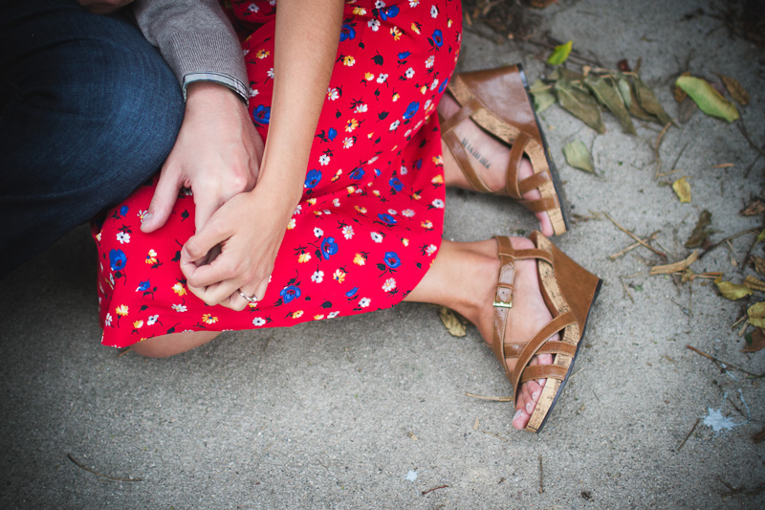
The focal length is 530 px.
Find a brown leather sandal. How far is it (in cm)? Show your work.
Pixel: (566, 320)
Edge pixels: (537, 431), (547, 239)
Apparent size = √((547 - 537)² + (431 - 239)²) = 192 px
Physical size ≈ 20.9 cm
Depth = focal length × physical size / apparent size = 530 × 20.9 / 192 = 57.7 cm
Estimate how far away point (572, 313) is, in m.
0.572
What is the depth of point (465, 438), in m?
0.583
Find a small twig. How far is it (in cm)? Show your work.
Pixel: (98, 474)
Edge pixels: (66, 455), (142, 480)
Apparent size = √((142 - 66)² + (480 - 455)²) = 80 px
Physical size ≈ 8.5 cm
Depth = focal length × physical size / apparent size = 530 × 8.5 / 80 = 56.3 cm
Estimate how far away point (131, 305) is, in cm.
45.0
